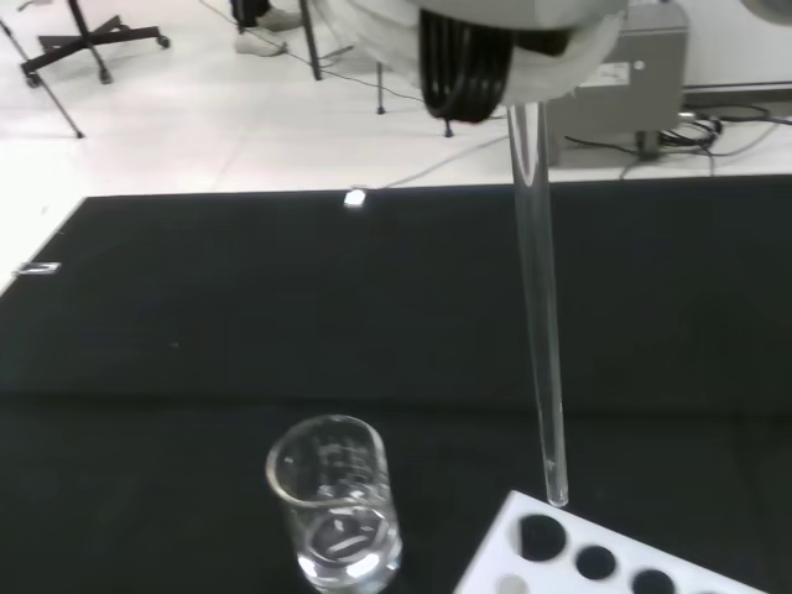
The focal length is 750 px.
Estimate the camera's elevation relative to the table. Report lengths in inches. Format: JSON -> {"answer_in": 17.1}
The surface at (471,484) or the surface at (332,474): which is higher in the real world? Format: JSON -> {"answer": "surface at (332,474)"}
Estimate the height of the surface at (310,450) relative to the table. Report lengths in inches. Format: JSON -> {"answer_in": 3.1}
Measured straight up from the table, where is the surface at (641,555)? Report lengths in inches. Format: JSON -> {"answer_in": 3.4}
